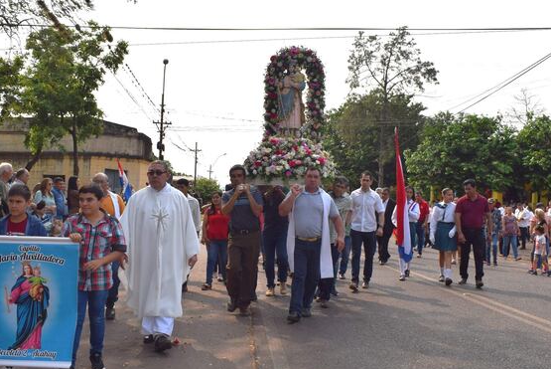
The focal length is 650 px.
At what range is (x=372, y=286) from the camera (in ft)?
38.6

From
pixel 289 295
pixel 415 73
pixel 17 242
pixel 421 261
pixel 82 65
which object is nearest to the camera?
pixel 17 242

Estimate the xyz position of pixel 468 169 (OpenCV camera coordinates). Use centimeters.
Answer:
(1023, -79, 3469)

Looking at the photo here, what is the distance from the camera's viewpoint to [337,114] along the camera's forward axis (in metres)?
51.7

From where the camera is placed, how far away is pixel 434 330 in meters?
7.73

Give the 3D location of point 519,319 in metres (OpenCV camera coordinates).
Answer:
(3.16, 1.75, 8.48)

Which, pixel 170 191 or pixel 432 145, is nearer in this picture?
pixel 170 191

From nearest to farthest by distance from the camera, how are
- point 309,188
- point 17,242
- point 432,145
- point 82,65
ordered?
point 17,242, point 309,188, point 82,65, point 432,145

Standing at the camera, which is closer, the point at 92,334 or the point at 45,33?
the point at 92,334

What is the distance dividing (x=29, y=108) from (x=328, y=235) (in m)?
20.1

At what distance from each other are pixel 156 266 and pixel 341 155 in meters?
52.2

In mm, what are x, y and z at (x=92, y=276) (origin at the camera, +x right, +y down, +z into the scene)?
(-1593, 805, 5663)

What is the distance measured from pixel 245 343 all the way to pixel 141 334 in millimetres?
1194

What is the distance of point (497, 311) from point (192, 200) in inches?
205

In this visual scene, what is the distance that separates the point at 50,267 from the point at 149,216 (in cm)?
166

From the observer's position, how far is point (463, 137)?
35.8 meters

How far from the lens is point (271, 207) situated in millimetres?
10553

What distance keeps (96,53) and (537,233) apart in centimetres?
1736

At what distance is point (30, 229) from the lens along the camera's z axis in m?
5.88

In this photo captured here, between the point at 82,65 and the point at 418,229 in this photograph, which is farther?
the point at 82,65

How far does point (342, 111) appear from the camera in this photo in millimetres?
48311

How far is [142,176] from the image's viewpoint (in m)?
45.2

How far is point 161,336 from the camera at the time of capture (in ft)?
21.7
